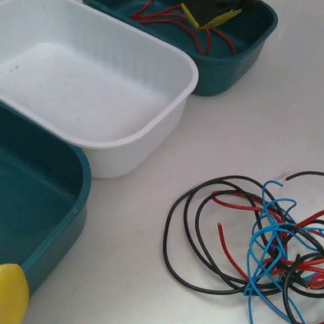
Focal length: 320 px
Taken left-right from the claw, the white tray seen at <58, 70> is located 154 millimeters to the left.
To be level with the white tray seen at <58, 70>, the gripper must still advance 329 millimeters.
